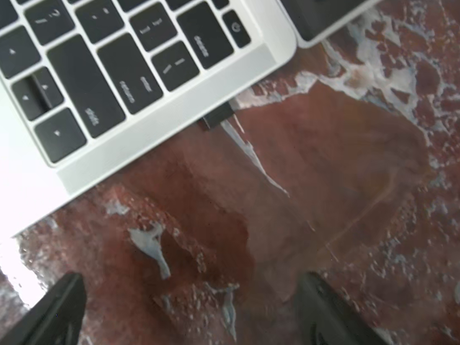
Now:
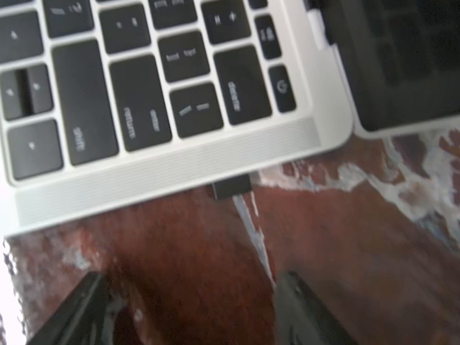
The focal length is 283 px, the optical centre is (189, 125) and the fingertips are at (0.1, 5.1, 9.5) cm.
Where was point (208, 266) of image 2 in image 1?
[217, 181]
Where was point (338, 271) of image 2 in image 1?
[312, 152]
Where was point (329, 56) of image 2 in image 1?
out of view
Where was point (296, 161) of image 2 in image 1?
[262, 82]
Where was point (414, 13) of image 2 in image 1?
out of view
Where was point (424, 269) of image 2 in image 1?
[373, 131]
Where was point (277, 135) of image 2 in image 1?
[241, 66]
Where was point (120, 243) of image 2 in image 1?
[147, 185]
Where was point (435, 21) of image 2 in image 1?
out of view
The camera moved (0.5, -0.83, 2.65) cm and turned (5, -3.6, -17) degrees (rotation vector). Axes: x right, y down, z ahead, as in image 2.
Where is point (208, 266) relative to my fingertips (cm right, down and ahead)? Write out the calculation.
Match in image 1: (217, 181)
Lens distortion: small
Without the rotation = (217, 181) rotated by (-5, 3.6, 17) degrees = (214, 216)
Parallax in y = 216 - 266 = -50 px
Pixels from centre = 216 - 125 = 91 px
Depth = (focal length · move down - pixels from centre · move ahead) / parallax = (283 · (-0.83) - 91 · 2.65) / (-50) = (-234.89 - 241.15) / (-50) = -476.04 / (-50) = 9.5 cm
Right of the camera ≈ 0.6 cm
Down from the camera ≈ 4.4 cm
Offset = (right, down, depth) - fingertips = (0.6, 4.4, 9.5) - (0.1, 5.1, 9.5) = (0.5, -0.7, 0.0) cm
Between the fingers? yes
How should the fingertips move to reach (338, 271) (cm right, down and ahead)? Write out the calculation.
Match in image 1: (312, 152)
Lens distortion: small, but non-square pixels can throw off triangulation
Depth ≈ 10.6 cm
Right of the camera ≈ 5.6 cm
Down from the camera ≈ 5.1 cm
Offset = (right, down, depth) - fingertips = (5.6, 5.1, 10.6) - (0.1, 5.1, 9.5) = (5.5, 0.0, 1.1) cm
Between the fingers? no
